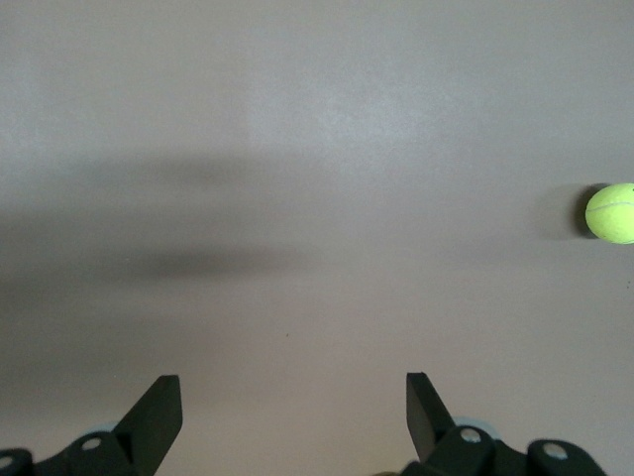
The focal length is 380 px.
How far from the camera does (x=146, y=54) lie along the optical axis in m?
0.345

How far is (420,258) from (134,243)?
0.297 metres

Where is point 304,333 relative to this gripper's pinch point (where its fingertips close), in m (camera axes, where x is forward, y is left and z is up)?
(0.257, 0.005, -0.043)

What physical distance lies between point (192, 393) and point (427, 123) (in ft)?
1.252

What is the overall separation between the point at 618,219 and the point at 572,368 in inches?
7.79

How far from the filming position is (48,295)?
379mm

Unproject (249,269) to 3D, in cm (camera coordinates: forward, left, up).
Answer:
(39.8, 7.3, -3.1)

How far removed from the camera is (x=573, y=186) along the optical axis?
423mm

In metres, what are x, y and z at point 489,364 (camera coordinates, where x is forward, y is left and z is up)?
(0.457, -0.205, -0.150)

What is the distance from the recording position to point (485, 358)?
455mm

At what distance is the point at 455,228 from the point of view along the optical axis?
0.416 m

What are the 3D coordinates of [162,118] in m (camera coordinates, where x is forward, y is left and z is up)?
(0.358, 0.147, 0.114)

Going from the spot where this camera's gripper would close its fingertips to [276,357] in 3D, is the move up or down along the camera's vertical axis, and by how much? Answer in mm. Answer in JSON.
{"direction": "down", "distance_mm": 70}

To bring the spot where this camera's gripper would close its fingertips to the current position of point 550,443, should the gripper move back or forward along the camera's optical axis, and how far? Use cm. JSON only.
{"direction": "back", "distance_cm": 6.6}

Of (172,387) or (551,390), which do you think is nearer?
(172,387)

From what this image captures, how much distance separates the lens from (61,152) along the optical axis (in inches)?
13.91

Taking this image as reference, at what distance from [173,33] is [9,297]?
0.302m

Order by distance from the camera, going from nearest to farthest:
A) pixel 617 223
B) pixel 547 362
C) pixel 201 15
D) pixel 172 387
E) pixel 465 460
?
pixel 465 460
pixel 172 387
pixel 201 15
pixel 617 223
pixel 547 362

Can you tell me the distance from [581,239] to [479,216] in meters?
0.131

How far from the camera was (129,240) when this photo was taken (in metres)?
0.378

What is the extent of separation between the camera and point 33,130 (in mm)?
347

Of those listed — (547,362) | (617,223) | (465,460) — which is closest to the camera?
(465,460)

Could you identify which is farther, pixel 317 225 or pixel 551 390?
pixel 551 390

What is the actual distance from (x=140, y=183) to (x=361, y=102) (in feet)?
0.751

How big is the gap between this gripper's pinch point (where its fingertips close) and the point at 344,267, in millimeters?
251

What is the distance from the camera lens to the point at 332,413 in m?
0.446
